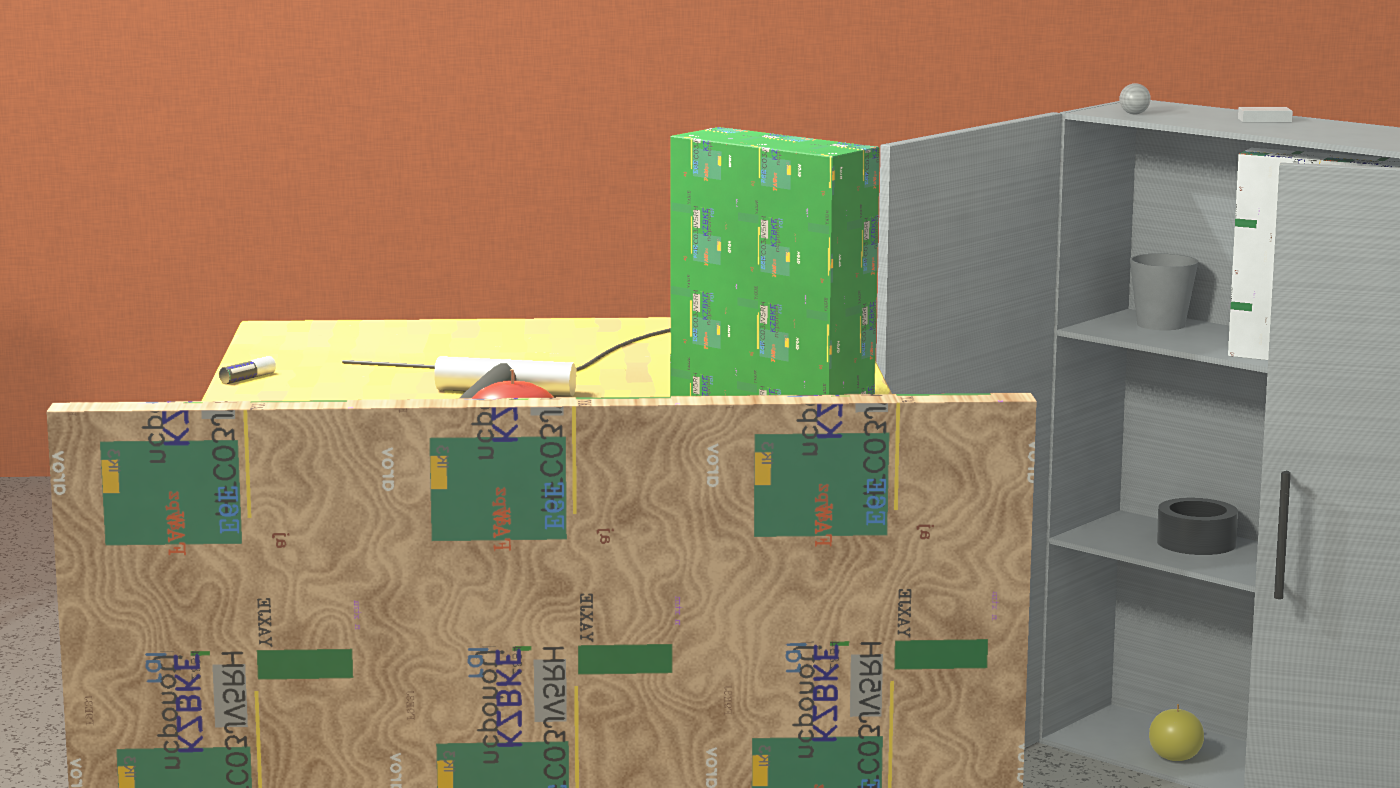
Camera-to-battery at (x=247, y=370) range? Reply in plain English.
=> The distance between the camera and the battery at (x=247, y=370) comes out to 7.1 ft.
is the camera less than 3 ft away from the point at (x=795, y=282)
Yes or no?
=> no
closer to camera: the point at (x=1277, y=714) or the point at (x=785, y=374)? Reply in plain English.
=> Of the two, the point at (x=1277, y=714) and the point at (x=785, y=374), the one nearest the camera is the point at (x=785, y=374).
If you stretched a string from the point at (x=849, y=359) straight to the battery at (x=247, y=370), how long would it be? Reply in plain English.
=> The distance from the point at (x=849, y=359) to the battery at (x=247, y=370) is 1.6 ft.
Work out how far the box at (x=772, y=264) is from the point at (x=720, y=393). Reply in plain English.
=> The Euclidean distance from the box at (x=772, y=264) to the point at (x=720, y=393) measures 0.4 ft.
